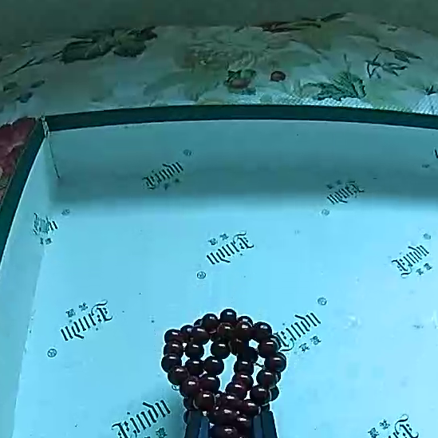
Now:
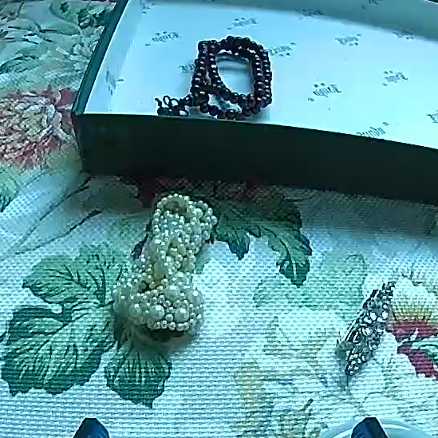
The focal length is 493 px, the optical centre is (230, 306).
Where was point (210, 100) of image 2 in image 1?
out of view
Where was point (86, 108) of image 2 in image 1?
out of view
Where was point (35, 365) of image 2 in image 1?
out of view
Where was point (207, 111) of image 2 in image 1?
out of view
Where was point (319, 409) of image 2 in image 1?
out of view
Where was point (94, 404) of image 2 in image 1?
out of view
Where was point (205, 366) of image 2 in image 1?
out of view
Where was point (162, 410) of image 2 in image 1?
out of view
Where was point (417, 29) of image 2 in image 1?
out of view
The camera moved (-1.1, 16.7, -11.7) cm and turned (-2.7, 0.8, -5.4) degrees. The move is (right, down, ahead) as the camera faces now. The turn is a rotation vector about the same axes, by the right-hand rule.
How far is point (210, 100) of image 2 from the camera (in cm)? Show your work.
Match in image 1: out of view, so can't triangulate
Depth ~ 24.7 cm
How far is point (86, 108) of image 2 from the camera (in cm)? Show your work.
Match in image 1: out of view, so can't triangulate
Depth ~ 20.1 cm
